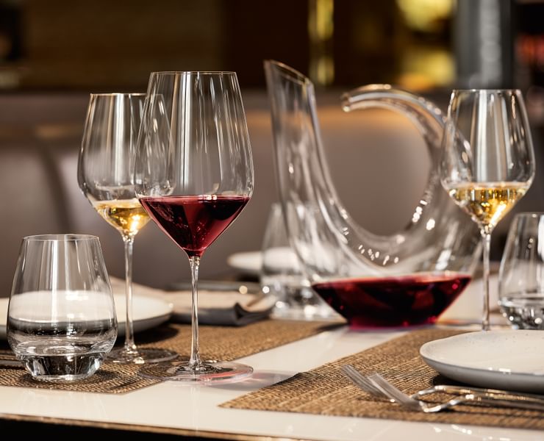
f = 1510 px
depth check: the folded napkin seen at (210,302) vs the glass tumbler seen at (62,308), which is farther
the folded napkin
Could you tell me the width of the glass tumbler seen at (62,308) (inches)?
around 3.1 inches
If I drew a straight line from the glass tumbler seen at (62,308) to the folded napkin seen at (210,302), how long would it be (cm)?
around 39.9 centimetres
